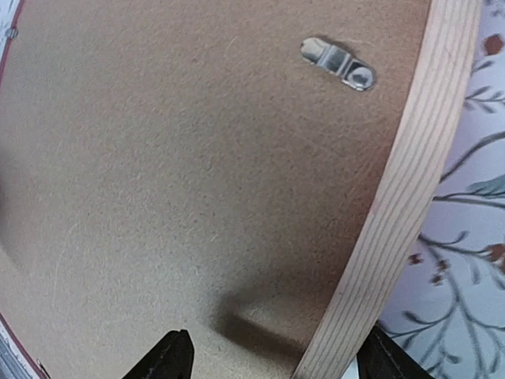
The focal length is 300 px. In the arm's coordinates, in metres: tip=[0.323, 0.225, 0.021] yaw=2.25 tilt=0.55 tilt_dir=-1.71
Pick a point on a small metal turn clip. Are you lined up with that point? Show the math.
Small metal turn clip: pixel (331, 57)
Spot straight below the gripper: (280, 336)
Error right in the image: about 0.020 m
Error up in the image: about 0.093 m
Image right, in the arm's axes = (cos(yaw), sin(yaw)) = (cos(2.25), sin(2.25)) = (-0.628, 0.778)
Image up, in the arm's axes = (-sin(yaw), cos(yaw)) = (-0.778, -0.628)
Move = error right * image right + error up * image up = 0.020 * (-0.628, 0.778) + 0.093 * (-0.778, -0.628) = (-0.085, -0.043) m
Target = tip + move = (0.323, 0.225) + (-0.085, -0.043) = (0.238, 0.182) m
Distance to move = sqrt((-0.085)^2 + (-0.043)^2) = 0.095 m
Lined up (within 0.02 m)? 0.095 >= 0.02, so no
